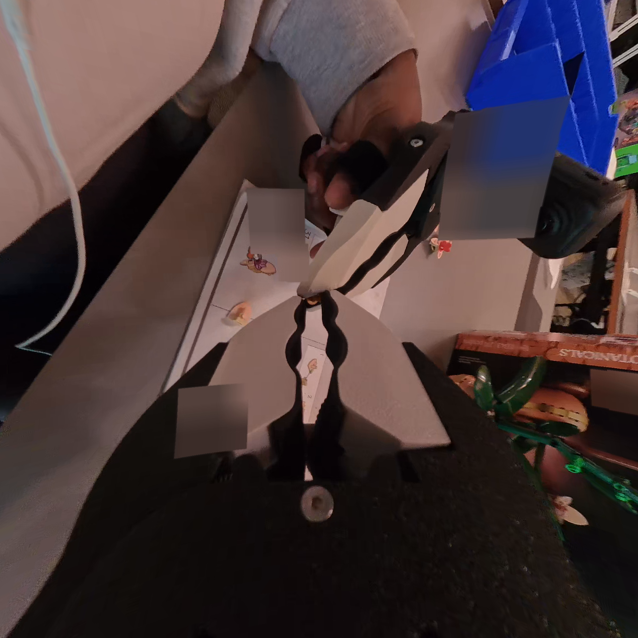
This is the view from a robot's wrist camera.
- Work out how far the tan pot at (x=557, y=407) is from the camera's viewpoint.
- Looks like 27.5 centimeters.
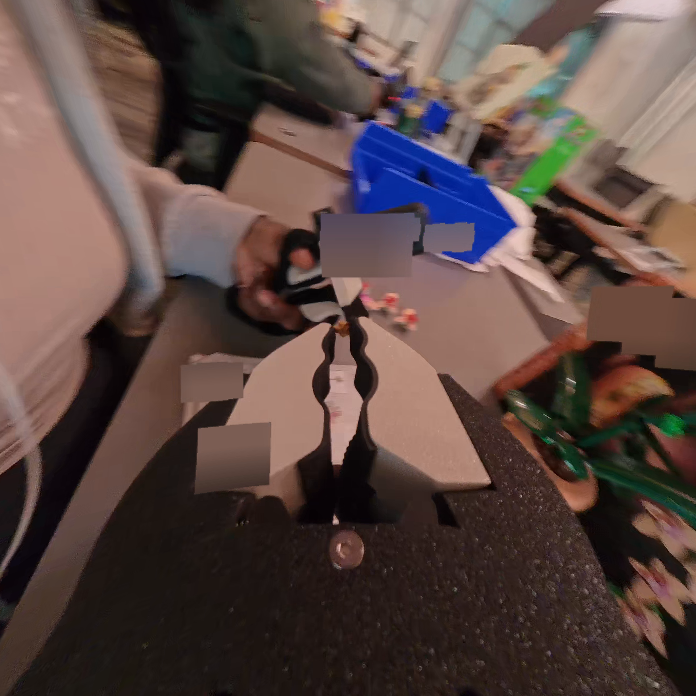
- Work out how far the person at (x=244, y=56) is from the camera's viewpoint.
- Looks like 62.6 centimeters.
